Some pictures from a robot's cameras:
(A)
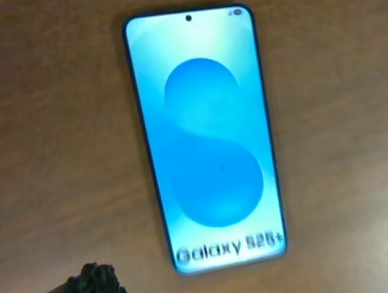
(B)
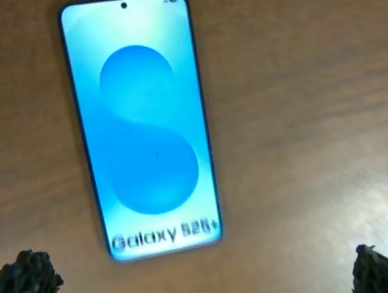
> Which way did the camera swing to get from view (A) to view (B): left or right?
right
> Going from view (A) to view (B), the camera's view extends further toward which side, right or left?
right
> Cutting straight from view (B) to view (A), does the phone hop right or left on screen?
right
